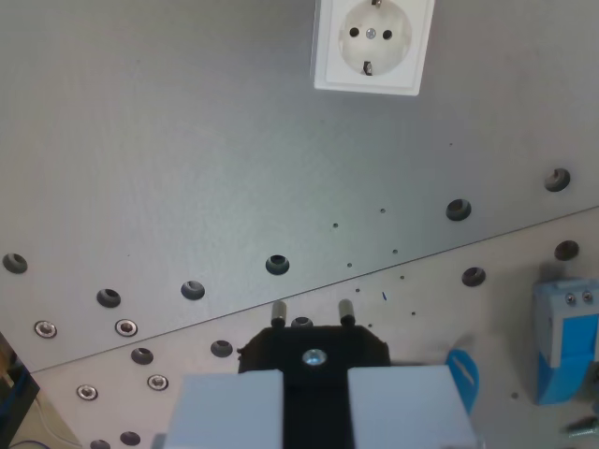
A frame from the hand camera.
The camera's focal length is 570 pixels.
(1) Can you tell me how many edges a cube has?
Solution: A cube has twelve edges.
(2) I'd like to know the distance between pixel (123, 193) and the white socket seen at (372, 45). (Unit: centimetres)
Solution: 20
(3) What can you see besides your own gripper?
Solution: Metal panels with holes, a white socket, blue objects
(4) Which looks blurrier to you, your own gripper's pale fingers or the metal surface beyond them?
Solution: The gripper's fingers
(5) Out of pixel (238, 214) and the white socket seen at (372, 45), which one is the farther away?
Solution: pixel (238, 214)
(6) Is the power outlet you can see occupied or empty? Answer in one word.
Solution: Empty
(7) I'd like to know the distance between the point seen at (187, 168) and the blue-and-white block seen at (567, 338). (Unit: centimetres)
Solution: 30
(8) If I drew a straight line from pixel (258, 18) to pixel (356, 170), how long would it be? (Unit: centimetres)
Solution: 12
